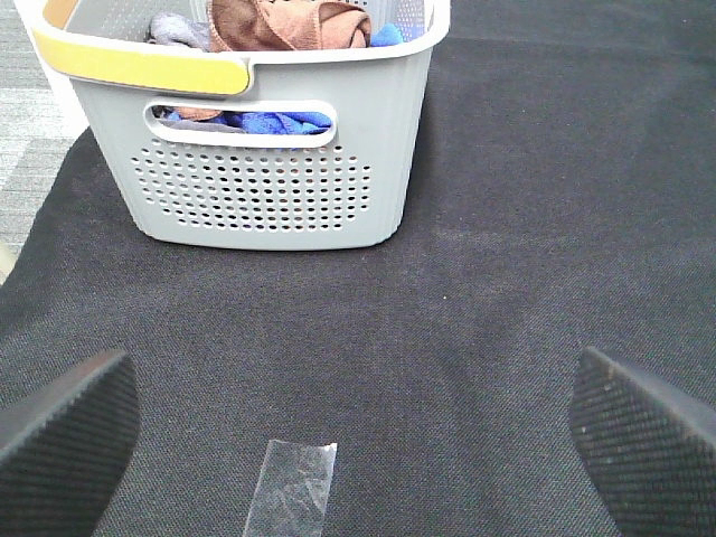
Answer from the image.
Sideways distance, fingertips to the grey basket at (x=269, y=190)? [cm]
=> 6.0 to the left
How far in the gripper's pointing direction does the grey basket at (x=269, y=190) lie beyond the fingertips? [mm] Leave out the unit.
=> 298
